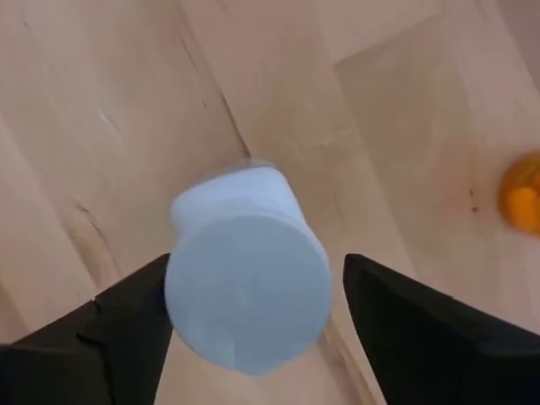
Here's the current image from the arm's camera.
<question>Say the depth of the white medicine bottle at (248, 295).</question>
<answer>0.080m</answer>
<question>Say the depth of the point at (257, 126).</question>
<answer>0.157m</answer>
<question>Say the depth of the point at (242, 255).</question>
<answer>0.079m</answer>
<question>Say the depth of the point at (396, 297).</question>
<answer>0.081m</answer>
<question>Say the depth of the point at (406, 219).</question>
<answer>0.170m</answer>
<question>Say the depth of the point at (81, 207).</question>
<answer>0.158m</answer>
